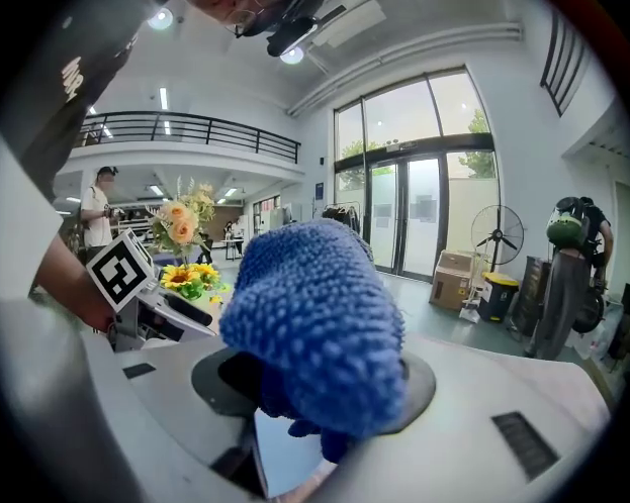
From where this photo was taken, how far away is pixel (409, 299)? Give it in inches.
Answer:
~88.4 inches
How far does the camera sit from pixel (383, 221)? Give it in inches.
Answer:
~120.6 inches
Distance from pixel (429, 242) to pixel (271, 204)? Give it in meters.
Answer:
~5.572 meters
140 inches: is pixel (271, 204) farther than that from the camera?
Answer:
yes
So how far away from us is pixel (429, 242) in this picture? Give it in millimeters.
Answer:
~2424 millimeters
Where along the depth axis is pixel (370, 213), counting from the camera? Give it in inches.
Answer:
~128.8 inches
